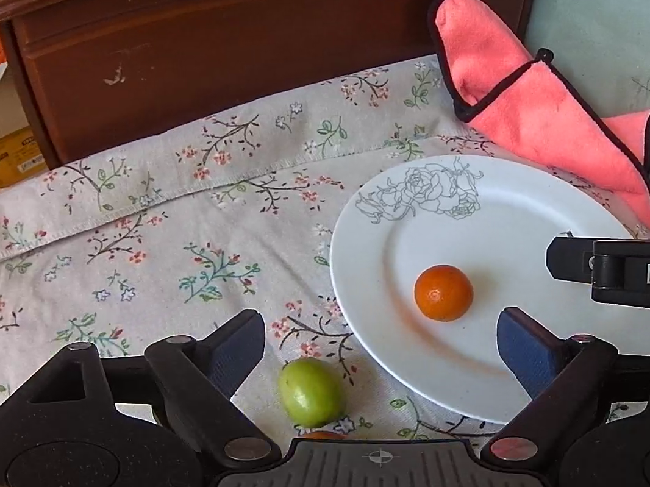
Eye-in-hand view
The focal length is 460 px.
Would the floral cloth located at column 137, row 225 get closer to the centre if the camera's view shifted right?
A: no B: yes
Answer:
A: no
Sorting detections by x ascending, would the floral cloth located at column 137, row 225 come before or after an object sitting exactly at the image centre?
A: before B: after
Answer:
A: before
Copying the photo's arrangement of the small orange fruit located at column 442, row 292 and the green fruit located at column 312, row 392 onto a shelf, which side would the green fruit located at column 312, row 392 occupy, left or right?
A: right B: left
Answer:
B: left
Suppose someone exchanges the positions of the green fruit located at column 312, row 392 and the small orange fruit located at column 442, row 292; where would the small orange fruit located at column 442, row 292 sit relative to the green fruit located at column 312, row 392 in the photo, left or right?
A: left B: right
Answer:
A: left
